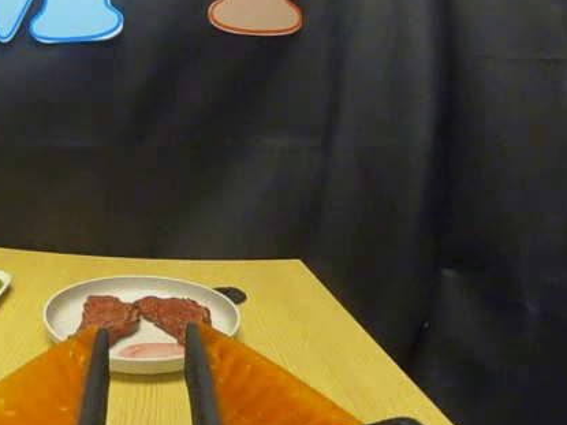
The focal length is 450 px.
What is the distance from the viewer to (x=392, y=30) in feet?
2.104

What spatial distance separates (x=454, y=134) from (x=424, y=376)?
43.3cm

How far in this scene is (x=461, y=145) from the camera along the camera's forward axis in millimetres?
647

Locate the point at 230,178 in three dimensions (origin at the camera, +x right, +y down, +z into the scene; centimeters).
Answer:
(-8.0, -5.9, 67.6)

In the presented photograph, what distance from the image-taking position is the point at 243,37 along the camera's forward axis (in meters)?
0.628

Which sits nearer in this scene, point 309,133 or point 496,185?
point 496,185

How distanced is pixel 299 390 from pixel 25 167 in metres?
0.642

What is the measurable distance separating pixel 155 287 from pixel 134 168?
0.228m

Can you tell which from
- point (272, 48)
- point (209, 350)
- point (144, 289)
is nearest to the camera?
point (209, 350)

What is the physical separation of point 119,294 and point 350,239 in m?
0.372

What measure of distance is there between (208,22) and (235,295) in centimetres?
44.9

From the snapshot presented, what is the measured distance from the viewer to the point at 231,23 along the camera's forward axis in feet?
2.017

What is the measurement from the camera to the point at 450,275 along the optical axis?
664 mm

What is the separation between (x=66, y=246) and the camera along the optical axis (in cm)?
64.7

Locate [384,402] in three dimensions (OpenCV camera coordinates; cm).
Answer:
(9.7, 18.4, 34.6)

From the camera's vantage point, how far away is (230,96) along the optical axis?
25.40 inches

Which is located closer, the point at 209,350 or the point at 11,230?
the point at 209,350

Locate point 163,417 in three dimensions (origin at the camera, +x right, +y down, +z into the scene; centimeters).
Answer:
(-7.9, 18.7, 30.9)

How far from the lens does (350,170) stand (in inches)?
27.66

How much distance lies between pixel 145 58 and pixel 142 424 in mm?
551

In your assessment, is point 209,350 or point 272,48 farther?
point 272,48

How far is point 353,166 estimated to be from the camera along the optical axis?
0.702 metres

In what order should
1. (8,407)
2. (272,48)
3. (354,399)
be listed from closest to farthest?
(8,407) < (354,399) < (272,48)
